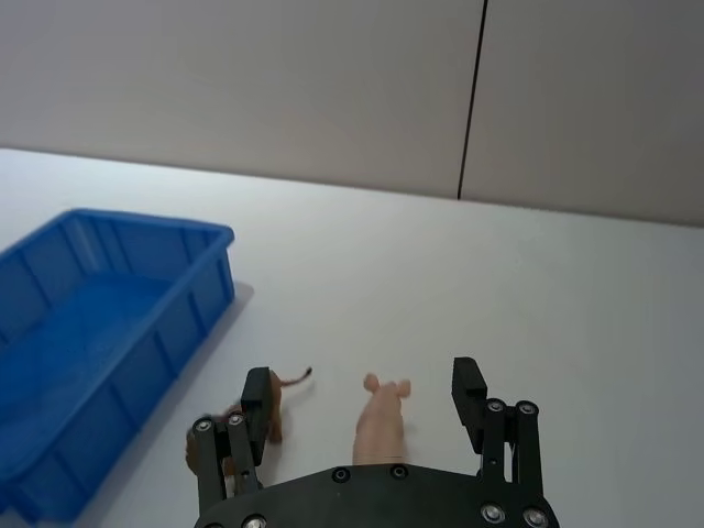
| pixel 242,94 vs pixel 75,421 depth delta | 13.5 in. |
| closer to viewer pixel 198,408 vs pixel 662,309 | Pixel 198,408. |
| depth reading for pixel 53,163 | 26.9 in. |
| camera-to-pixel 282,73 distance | 21.5 in. |
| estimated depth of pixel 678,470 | 10.8 in. |
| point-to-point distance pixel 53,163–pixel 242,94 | 13.9 in. |
